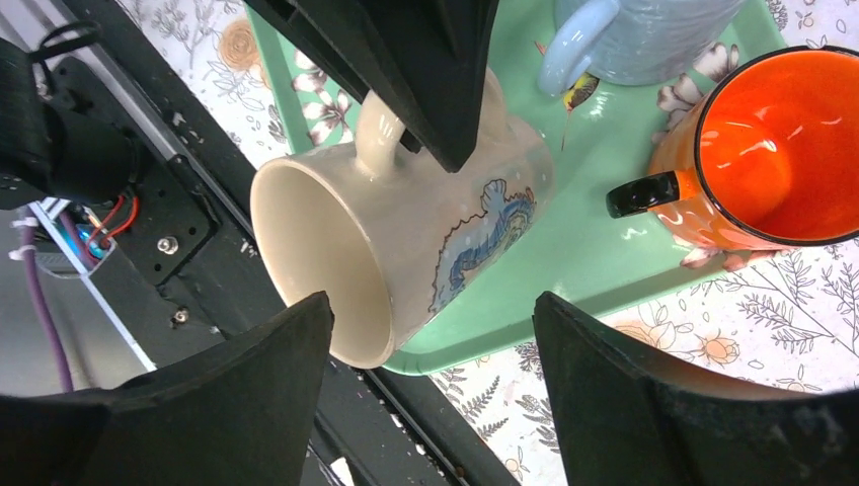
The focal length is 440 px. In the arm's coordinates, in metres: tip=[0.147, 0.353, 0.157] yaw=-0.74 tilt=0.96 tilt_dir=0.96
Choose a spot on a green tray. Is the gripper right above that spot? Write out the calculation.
Green tray: at (592, 257)
Going straight down, the gripper lands at: (438, 300)
Offset right in the picture ≈ 0.075 m
Offset up in the picture ≈ 0.021 m
Picture right, in the arm's axes = (cos(yaw), sin(yaw)) = (cos(-0.74), sin(-0.74)) = (0.738, -0.674)
Picture up, in the arm's axes = (-sin(yaw), cos(yaw)) = (0.674, 0.738)
Move = offset right × picture right + offset up × picture up = 0.075 × (0.738, -0.674) + 0.021 × (0.674, 0.738) = (0.070, -0.035) m
Goal = tip + move = (0.147, 0.353) + (0.070, -0.035) = (0.217, 0.318) m
Length of the move = √(0.070² + (-0.035)²) = 0.078 m
Lined up (within 0.02 m)? 0.078 ≥ 0.02, so no
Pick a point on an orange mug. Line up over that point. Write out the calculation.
Orange mug: at (750, 186)
Going straight down, the gripper lands at: (438, 300)
Offset right in the picture ≈ 0.166 m
Offset up in the picture ≈ 0.063 m
Picture right, in the arm's axes = (cos(yaw), sin(yaw)) = (cos(-0.74), sin(-0.74)) = (0.738, -0.674)
Picture up, in the arm's axes = (-sin(yaw), cos(yaw)) = (0.674, 0.738)
Move = offset right × picture right + offset up × picture up = 0.166 × (0.738, -0.674) + 0.063 × (0.674, 0.738) = (0.165, -0.065) m
Goal = tip + move = (0.147, 0.353) + (0.165, -0.065) = (0.312, 0.288) m
Length of the move = √(0.165² + (-0.065)²) = 0.177 m
Already lined up (within 0.02 m)? 0.177 ≥ 0.02, so no
